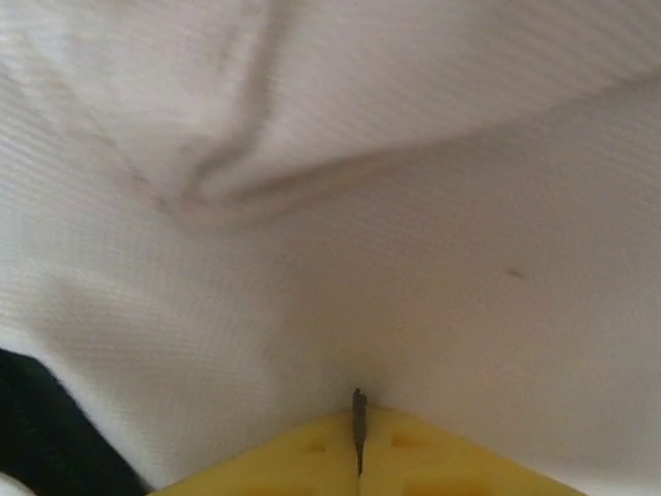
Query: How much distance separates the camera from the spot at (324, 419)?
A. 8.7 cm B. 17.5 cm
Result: A
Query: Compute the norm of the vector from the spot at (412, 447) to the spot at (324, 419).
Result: 1.4 cm
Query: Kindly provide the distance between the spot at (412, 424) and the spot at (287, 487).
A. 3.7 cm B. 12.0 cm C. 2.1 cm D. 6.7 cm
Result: C
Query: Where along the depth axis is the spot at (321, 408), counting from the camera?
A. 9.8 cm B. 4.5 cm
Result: A
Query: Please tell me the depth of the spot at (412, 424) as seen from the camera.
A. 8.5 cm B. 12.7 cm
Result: A
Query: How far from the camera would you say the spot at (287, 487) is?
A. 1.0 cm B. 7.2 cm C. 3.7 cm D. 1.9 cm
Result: B
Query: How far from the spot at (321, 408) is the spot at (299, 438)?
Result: 1.7 cm
